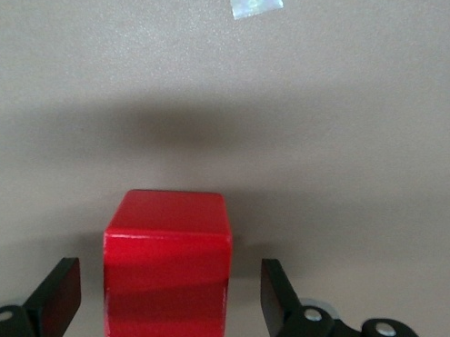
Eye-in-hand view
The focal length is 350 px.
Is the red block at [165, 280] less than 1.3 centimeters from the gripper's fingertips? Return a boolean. false
